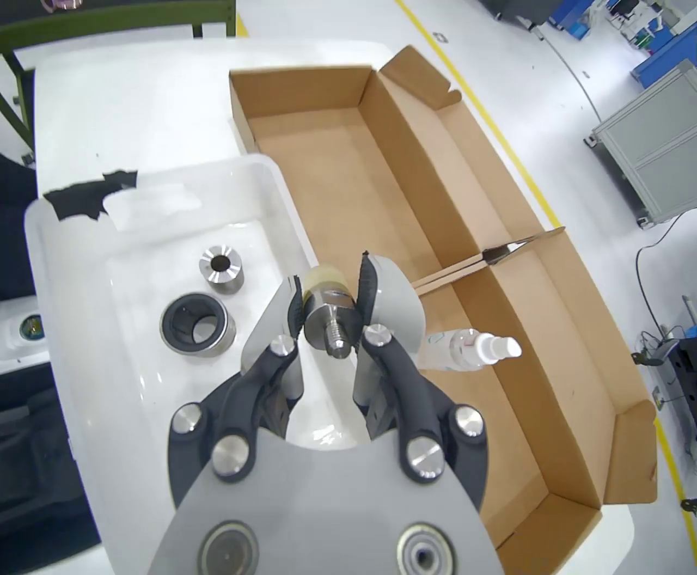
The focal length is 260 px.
Input: Would you say the spot at (353,151) or the steel bushing at (220,268) is farther from the camera? Reply in plain English.
Output: Looks like the spot at (353,151).
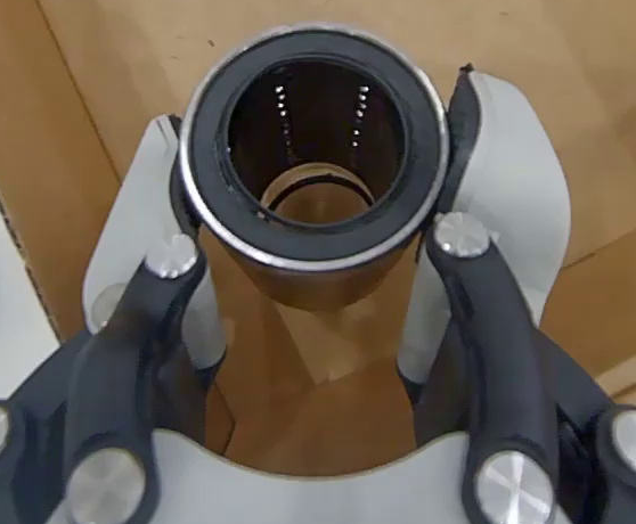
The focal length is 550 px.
Input: Would you say the spot at (311,370) or the spot at (34,235) is farther from the camera? Reply in plain English.
Output: Looks like the spot at (311,370).
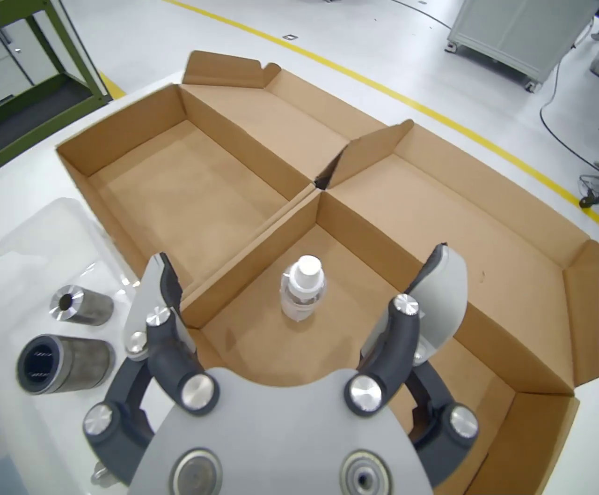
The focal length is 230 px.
Input: Would you say the steel sleeve at (82,305) or the dark linear bearing at (63,363) is farther from the camera? Reply in plain English.
Output: Looks like the steel sleeve.
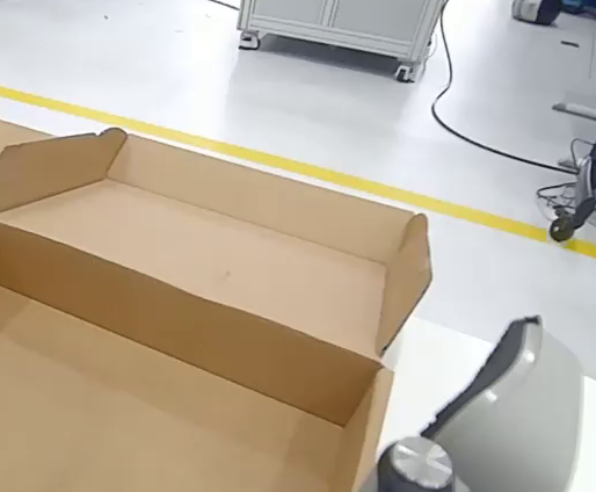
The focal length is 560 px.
Input: Would you say the spot at (333,9) or the spot at (70,76) is farther from the camera? Reply in plain English.
Output: Looks like the spot at (333,9).
